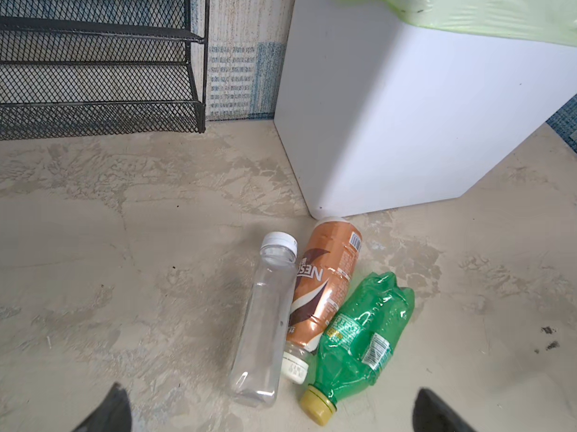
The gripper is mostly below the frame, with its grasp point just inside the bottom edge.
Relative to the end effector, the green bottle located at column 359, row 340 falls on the right.
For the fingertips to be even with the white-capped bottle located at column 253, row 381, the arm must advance 11 centimeters.
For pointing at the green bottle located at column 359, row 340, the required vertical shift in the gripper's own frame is down.
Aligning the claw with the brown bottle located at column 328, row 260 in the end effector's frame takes 6 centimeters right and 9 centimeters down.
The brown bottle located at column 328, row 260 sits 24 centimeters from the gripper's fingertips.
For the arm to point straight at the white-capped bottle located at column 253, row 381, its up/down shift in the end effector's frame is 13 centimeters down.
